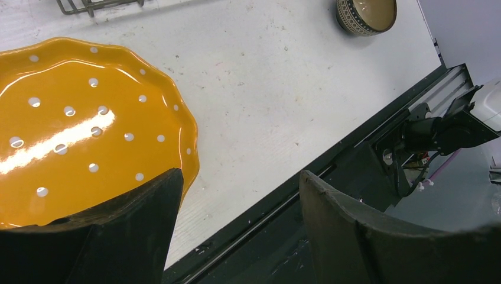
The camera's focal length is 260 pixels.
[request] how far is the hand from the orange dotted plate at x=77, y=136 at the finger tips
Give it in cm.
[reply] 17.2 cm.
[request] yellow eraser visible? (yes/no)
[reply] No.
